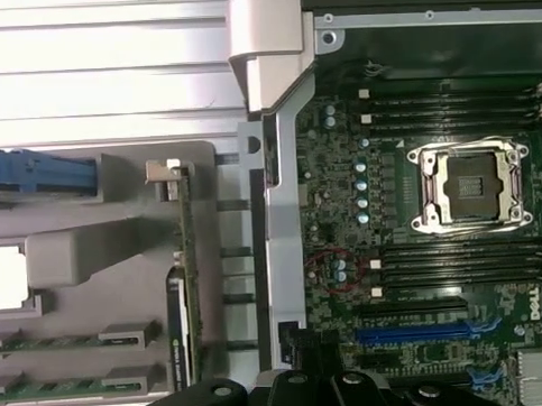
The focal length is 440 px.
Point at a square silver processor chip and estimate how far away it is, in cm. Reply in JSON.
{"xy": [471, 190], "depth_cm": 36.1}
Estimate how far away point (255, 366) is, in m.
0.375
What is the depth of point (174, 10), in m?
0.382
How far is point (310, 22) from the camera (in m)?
0.214
